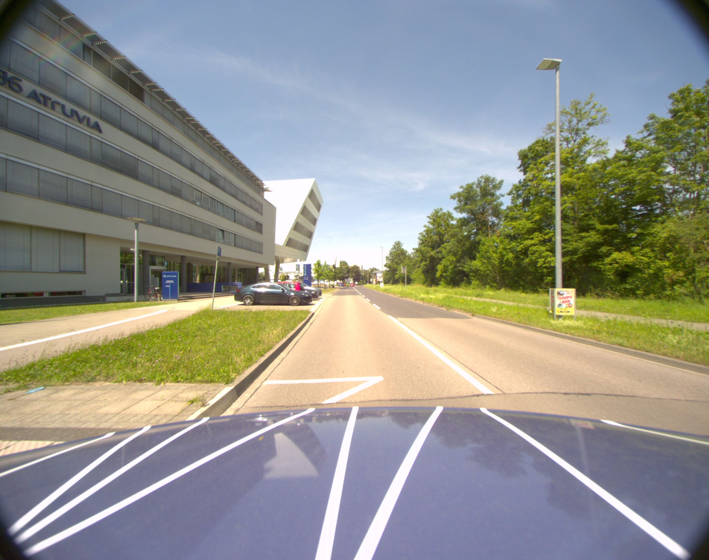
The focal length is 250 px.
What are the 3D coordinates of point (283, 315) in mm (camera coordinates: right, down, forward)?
(-3088, 1388, 10618)

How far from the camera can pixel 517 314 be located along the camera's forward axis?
33.3 feet

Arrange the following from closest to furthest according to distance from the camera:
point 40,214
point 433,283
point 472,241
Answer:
point 40,214 < point 472,241 < point 433,283

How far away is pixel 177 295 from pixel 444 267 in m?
42.1

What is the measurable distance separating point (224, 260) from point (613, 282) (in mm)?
38651

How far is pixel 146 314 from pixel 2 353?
6.53 metres

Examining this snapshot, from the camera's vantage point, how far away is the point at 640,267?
16.1 metres

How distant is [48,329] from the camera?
25.7 feet

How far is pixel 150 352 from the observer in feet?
17.3

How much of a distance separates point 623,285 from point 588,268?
444cm

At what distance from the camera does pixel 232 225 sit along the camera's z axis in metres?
32.6

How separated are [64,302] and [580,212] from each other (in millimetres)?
35946

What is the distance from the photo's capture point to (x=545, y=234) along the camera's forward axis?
23339 mm

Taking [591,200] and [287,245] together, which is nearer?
[591,200]

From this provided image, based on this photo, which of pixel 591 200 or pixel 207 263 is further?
pixel 207 263

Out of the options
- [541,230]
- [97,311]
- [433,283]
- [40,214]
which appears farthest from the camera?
[433,283]

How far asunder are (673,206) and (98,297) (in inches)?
1517

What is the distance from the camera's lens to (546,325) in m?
7.85

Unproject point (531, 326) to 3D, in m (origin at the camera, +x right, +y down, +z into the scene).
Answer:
(5.59, 1.39, 7.96)

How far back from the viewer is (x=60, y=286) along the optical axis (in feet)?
51.0

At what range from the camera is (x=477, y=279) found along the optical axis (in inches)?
1419

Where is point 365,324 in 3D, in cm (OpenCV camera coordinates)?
(36, 154, 925)

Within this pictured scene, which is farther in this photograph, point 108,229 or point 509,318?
point 108,229
